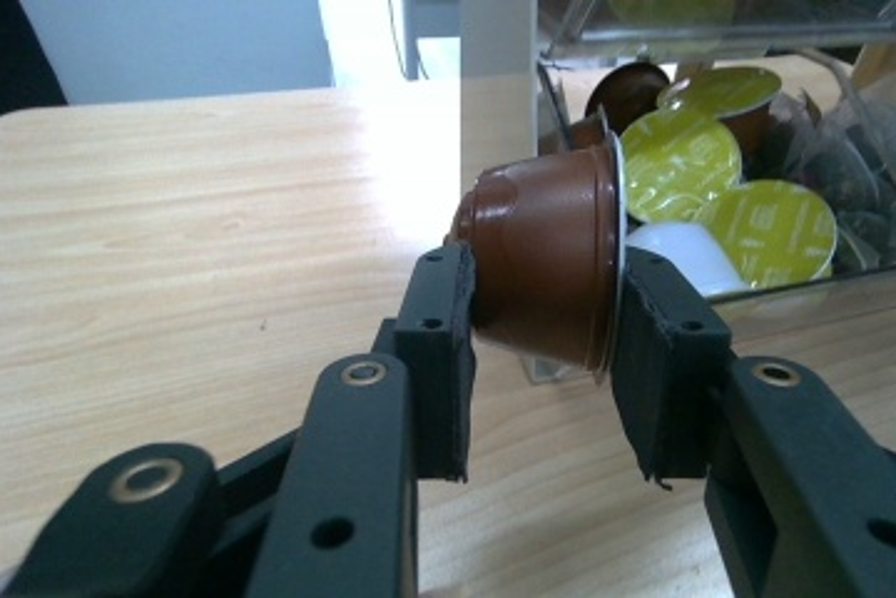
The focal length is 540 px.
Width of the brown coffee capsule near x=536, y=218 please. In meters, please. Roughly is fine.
roughly 0.03 meters
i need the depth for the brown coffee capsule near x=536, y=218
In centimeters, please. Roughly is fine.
I'd say 10 centimeters.
